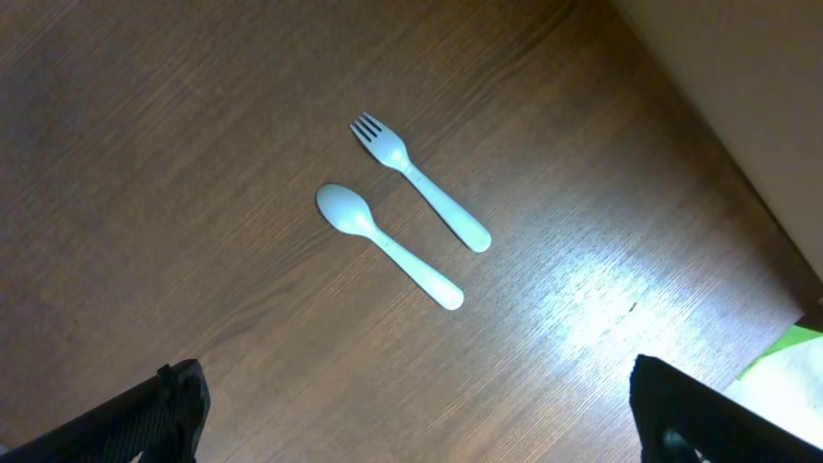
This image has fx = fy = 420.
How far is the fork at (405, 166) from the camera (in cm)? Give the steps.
Physical span ≈ 15.8 cm
Endpoints: (358, 119), (486, 247)
Span in pixels = √((486 - 358)² + (247 - 119)²) = 181 px
Depth = focal length · physical span / span in pixels = 420 · 15.8 / 181 = 36.7 cm
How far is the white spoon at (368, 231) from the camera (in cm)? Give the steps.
Physical span ≈ 15.7 cm
Endpoints: (322, 188), (452, 309)
Span in pixels = √((452 - 322)² + (309 - 188)²) = 178 px
Depth = focal length · physical span / span in pixels = 420 · 15.7 / 178 = 37.0 cm
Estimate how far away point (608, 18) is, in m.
0.372
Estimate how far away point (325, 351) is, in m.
0.372
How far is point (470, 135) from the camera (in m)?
0.368
